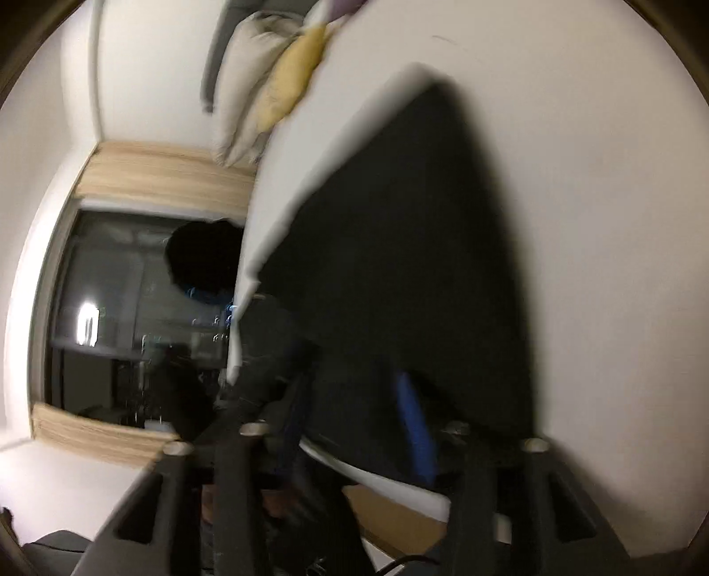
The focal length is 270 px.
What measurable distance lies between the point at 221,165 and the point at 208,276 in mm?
782

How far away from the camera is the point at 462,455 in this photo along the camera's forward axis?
63mm

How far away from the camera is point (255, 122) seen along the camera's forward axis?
1.231 meters

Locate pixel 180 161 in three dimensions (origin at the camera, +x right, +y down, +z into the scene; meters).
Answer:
(-1.343, -1.133, 1.615)

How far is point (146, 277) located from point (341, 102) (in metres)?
2.474

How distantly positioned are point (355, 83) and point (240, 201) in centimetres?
205.0

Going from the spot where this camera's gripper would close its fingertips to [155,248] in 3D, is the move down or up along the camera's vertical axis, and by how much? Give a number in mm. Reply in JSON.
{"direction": "up", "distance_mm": 550}

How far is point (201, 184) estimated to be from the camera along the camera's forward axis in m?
1.731

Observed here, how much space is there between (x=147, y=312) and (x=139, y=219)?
0.835 m

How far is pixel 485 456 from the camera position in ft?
0.199

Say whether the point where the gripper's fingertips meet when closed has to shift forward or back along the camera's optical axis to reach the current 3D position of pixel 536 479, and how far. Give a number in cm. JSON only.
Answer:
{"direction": "back", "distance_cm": 7.9}

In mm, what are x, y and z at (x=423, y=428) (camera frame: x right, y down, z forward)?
(23, 39, 79)

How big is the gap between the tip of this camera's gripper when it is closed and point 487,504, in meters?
0.091

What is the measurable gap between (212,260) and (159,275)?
834mm

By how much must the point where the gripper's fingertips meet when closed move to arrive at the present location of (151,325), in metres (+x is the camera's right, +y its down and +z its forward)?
(-1.825, 0.150, 1.871)

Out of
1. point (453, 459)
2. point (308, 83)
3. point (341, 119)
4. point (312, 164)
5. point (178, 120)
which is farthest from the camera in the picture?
point (178, 120)

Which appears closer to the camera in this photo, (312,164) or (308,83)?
(312,164)

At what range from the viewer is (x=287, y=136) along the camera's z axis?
75.5 cm

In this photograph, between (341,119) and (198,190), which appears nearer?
(341,119)

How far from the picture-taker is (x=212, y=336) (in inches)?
91.61

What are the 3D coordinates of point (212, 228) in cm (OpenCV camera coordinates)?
(-99.5, -54.6, 171.7)

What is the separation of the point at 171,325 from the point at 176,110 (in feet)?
6.534

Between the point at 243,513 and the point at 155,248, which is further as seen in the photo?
the point at 155,248

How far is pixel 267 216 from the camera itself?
663mm

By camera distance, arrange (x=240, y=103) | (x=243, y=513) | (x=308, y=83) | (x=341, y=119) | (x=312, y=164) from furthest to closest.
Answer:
1. (x=240, y=103)
2. (x=308, y=83)
3. (x=312, y=164)
4. (x=341, y=119)
5. (x=243, y=513)

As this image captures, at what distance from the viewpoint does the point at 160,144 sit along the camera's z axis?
1517 mm

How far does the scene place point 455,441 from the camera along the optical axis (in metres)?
0.070
